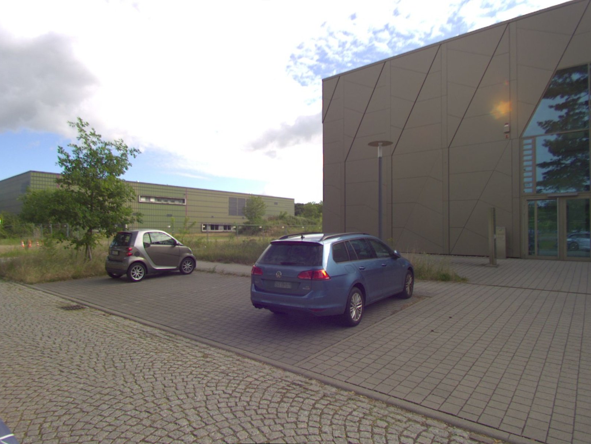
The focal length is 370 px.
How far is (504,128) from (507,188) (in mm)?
2519

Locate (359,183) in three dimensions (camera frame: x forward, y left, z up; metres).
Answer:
(20.50, -3.45, 2.03)

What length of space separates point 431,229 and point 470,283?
8439mm

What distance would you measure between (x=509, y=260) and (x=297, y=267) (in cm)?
1271

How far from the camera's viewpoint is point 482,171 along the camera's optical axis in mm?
16838

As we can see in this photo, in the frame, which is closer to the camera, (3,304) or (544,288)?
(3,304)

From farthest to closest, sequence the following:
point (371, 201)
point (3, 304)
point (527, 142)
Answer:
1. point (371, 201)
2. point (527, 142)
3. point (3, 304)

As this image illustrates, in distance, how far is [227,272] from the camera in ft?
41.6

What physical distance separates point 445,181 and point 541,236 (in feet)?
14.3

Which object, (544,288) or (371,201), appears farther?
(371,201)

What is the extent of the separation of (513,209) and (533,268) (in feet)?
12.8

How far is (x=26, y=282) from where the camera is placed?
10.7 metres

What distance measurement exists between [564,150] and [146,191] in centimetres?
6379

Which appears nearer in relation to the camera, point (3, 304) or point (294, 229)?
point (3, 304)

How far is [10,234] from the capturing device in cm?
4050

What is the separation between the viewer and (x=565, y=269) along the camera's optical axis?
1230 centimetres

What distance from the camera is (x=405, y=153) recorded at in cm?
1897

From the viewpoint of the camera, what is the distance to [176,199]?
75.2 metres

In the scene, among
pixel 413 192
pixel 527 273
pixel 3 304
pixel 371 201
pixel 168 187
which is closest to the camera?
pixel 3 304

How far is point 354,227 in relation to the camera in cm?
2054

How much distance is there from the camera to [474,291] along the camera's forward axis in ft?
28.7

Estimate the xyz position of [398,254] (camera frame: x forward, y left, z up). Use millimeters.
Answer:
(7595, -2049, -624)

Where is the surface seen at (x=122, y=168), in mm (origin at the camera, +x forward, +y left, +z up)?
(13901, 6745, 2032)
